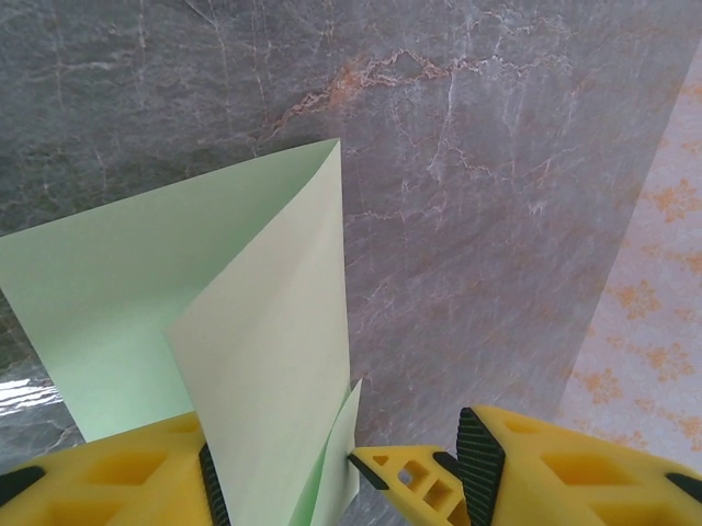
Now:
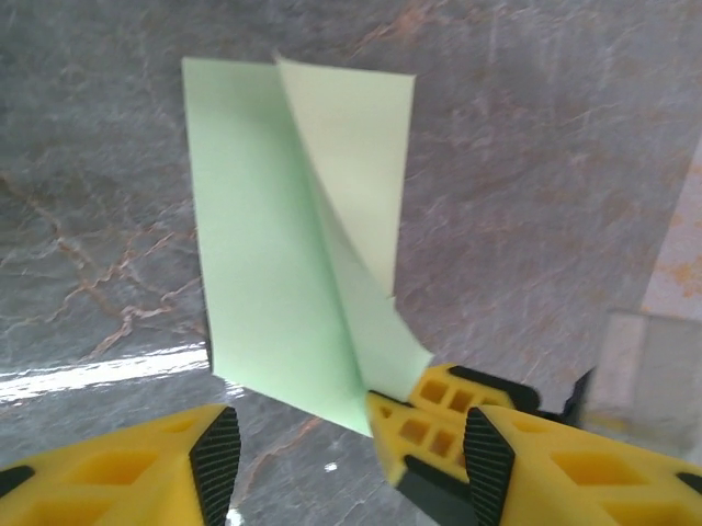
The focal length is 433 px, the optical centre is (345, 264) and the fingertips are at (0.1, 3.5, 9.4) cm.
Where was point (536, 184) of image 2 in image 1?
[493, 241]
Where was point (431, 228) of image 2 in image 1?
[373, 314]
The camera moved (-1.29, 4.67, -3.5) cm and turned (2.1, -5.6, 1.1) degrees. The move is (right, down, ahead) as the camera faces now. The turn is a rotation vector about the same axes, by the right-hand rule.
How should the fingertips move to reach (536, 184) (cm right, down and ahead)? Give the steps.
In image 1: (493, 241)
Lens distortion: small
With the camera's turn undone = (493, 241) rotated by (-2.1, 5.6, -1.1) degrees = (541, 253)
Shift in y = 253 - 184 = 69 px
Pixels from centre = 253 - 264 = -11 px
Depth = (focal length * move down - pixels from centre * move ahead) / shift = (433 * 4.67 - (-11) * (-3.5)) / 69 = (2022.11 - 38.5) / 69 = 1983.61 / 69 = 28.7 cm
Right of the camera = (x - centre x) * depth / focal length = (536 - 345) * 28.7 / 433 = 12.7 cm
Down from the camera = (y - centre y) * depth / focal length = (184 - 264) * 28.7 / 433 = -5.3 cm
Offset = (right, down, depth) - fingertips = (12.7, -5.3, 28.7) - (0.1, 3.5, 9.4) = (12.6, -8.8, 19.3) cm
Would the fingertips close on that exact spot? no
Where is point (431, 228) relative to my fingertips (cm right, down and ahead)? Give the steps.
In image 1: (373, 314)
Lens distortion: small
With the camera's turn undone = (373, 314) rotated by (-2.1, 5.6, -1.1) degrees = (417, 330)
Shift in y = 330 - 228 = 102 px
Pixels from centre = 330 - 264 = 66 px
Depth = (focal length * move down - pixels from centre * move ahead) / shift = (433 * 4.67 - 66 * (-3.5)) / 102 = (2022.11 - (-231)) / 102 = 2253.11 / 102 = 22.1 cm
Right of the camera = (x - centre x) * depth / focal length = (431 - 345) * 22.1 / 433 = 4.4 cm
Down from the camera = (y - centre y) * depth / focal length = (228 - 264) * 22.1 / 433 = -1.8 cm
Offset = (right, down, depth) - fingertips = (4.4, -1.8, 22.1) - (0.1, 3.5, 9.4) = (4.3, -5.3, 12.7) cm
Would the fingertips close on that exact spot? no
